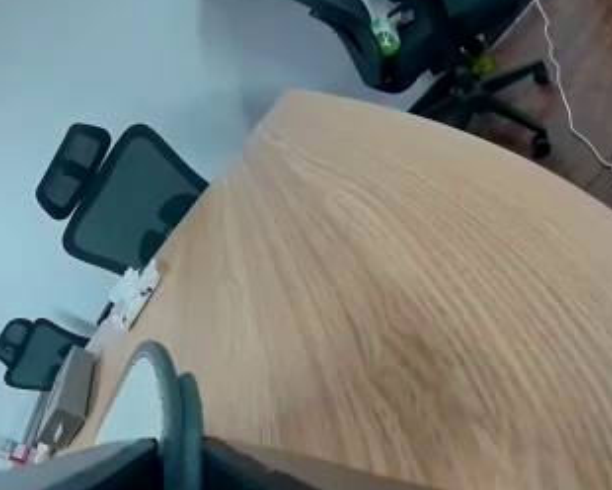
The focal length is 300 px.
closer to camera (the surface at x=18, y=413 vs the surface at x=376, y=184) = surface at x=376, y=184
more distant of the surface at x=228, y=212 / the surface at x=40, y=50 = surface at x=40, y=50
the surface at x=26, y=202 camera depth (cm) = 110.3
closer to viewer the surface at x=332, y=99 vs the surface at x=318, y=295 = surface at x=318, y=295
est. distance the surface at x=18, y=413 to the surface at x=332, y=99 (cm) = 303.2
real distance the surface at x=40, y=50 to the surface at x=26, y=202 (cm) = 77.9
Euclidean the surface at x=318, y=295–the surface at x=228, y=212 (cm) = 28.3
